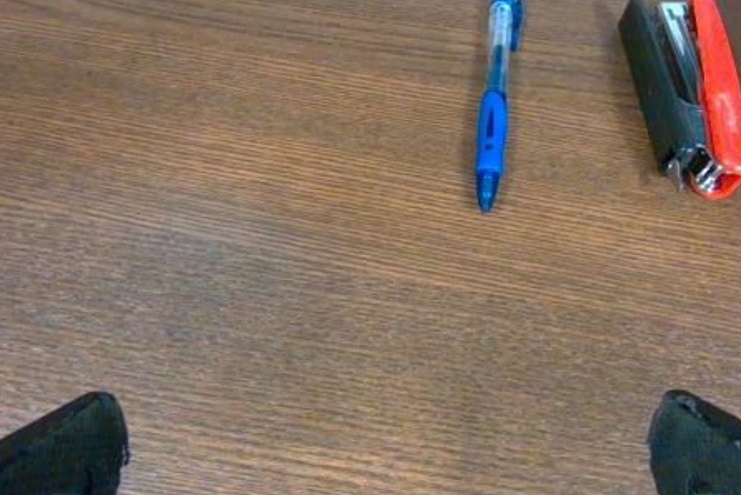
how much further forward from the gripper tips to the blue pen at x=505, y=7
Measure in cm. The blue pen: 20.5 cm.
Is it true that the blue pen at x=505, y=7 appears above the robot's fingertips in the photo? Yes.
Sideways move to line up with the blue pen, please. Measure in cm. Best guess: 5.3 cm right.
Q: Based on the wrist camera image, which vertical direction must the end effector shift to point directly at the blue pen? Head up to aim at the blue pen.
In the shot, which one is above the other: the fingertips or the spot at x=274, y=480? The fingertips appear above the spot at x=274, y=480 in the shot.
